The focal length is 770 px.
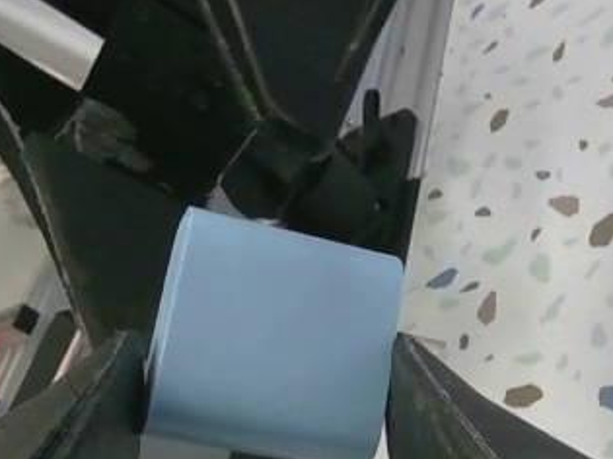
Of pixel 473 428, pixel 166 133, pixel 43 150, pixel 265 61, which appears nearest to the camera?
pixel 473 428

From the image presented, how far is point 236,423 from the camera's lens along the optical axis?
127 millimetres

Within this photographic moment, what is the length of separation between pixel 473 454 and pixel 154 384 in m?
0.06

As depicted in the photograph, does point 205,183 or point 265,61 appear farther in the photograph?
point 205,183

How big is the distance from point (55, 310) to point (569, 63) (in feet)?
1.89

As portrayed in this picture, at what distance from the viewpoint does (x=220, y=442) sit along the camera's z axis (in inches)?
5.08

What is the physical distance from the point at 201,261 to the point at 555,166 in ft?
1.19

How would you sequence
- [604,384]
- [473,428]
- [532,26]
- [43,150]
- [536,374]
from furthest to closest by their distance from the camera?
[532,26] > [536,374] > [604,384] > [43,150] > [473,428]

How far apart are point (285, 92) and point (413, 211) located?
407 mm

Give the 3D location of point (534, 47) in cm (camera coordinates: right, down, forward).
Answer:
(15.5, -12.4, 53.4)

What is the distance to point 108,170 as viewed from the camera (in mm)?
206

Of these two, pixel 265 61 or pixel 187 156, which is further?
pixel 187 156

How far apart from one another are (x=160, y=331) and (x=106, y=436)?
2.9 cm

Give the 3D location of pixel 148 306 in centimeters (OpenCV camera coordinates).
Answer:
(-3.9, 1.9, 18.7)

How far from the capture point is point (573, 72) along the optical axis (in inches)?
19.36

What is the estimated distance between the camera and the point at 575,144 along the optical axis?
1.489 ft

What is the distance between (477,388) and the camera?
398mm

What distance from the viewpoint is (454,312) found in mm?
441

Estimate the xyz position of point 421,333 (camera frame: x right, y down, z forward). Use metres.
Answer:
(0.066, 0.061, 0.448)

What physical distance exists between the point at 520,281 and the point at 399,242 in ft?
0.34

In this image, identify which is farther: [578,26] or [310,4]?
[578,26]

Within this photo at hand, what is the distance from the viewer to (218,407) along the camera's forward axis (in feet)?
0.41

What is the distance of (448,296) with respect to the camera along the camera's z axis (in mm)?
450
